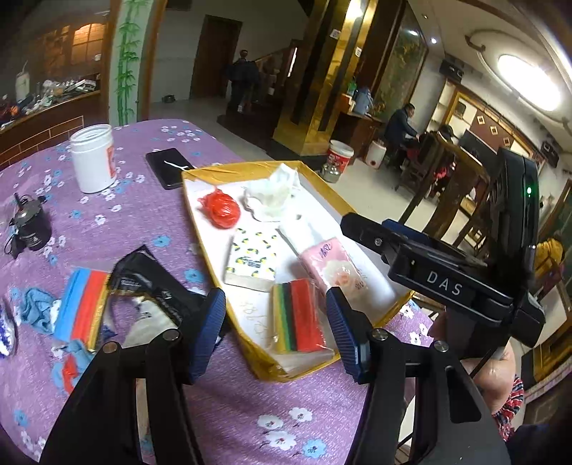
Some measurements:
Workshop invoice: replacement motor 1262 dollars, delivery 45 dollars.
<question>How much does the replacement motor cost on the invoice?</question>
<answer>The replacement motor costs 1262 dollars.</answer>
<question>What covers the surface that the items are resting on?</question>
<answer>The items rest on a purple cloth with a pattern of white and blue flowers.</answer>
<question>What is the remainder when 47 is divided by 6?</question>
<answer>The remainder is 5.</answer>
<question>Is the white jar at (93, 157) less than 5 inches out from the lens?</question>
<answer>No.</answer>
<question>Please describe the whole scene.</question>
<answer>Black robotic gripper parts reach over a table crowded with small household items, many of them gathered in a shallow tray. A hand is visible at the right, near the gripper. Behind the table is a room with people in the background, wooden furniture and a bright ceiling light.</answer>
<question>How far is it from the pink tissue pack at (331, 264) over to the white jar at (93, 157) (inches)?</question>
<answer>~15.7 inches.</answer>
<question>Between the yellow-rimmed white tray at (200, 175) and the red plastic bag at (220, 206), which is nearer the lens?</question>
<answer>The red plastic bag.</answer>
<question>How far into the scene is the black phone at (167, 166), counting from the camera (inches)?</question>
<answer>~15.4 inches.</answer>
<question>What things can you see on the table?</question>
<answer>There is a tray holding several packets and a crumpled white item, along with a white tub, a dark flat object, a small dark metallic item, colourful striped packs and some bunched-up cloth.</answer>
